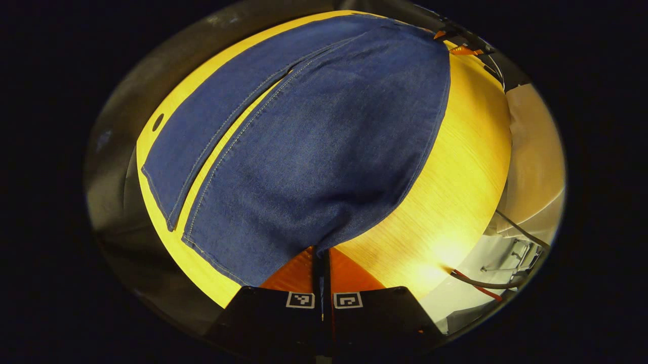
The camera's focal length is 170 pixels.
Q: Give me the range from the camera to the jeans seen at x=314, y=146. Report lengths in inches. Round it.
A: About 5in.
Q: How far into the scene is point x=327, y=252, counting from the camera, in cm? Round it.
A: It's about 12cm away.
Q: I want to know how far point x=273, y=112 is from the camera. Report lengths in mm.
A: Somewhere near 145mm.
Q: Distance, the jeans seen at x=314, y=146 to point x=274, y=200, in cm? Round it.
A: Somewhere around 6cm.
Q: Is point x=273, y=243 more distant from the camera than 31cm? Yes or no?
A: no
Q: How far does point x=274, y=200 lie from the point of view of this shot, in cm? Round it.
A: Close to 14cm.
